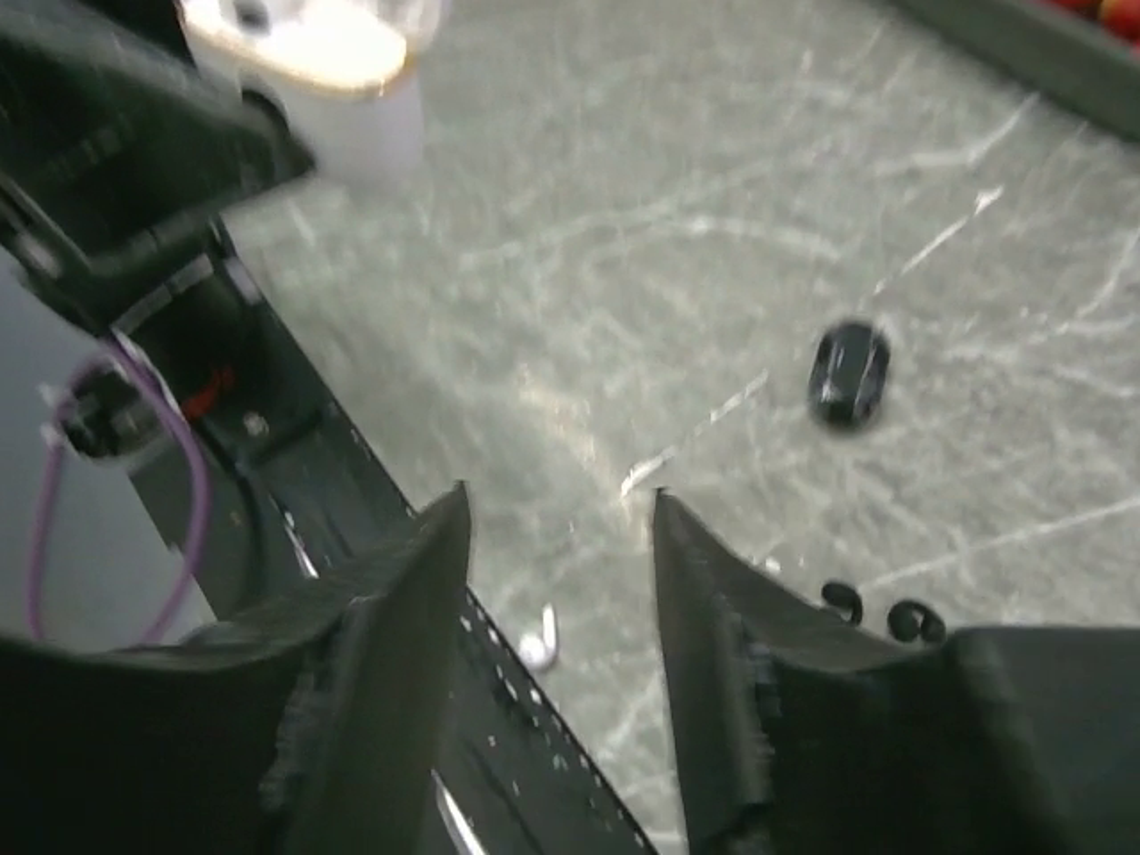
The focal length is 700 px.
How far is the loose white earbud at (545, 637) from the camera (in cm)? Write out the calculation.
Physical size ≈ 2.6 cm
Edge pixels: (526, 664), (557, 623)
Size in pixels = √((557 − 526)² + (664 − 623)²) = 51 px
Distance = focal length × physical size / size in pixels = 700 × 2.6 / 51 = 35.7 cm
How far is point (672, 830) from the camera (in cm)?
32.1
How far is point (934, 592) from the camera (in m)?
0.36
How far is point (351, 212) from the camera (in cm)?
51.0
